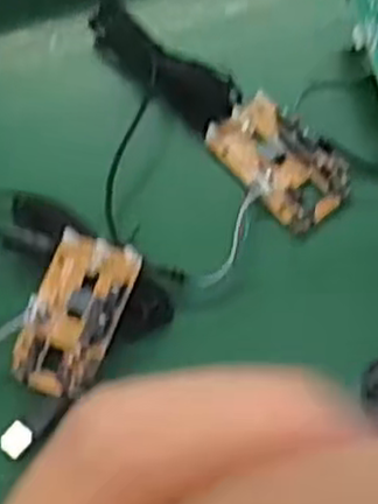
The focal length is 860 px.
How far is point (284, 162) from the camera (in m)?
0.47
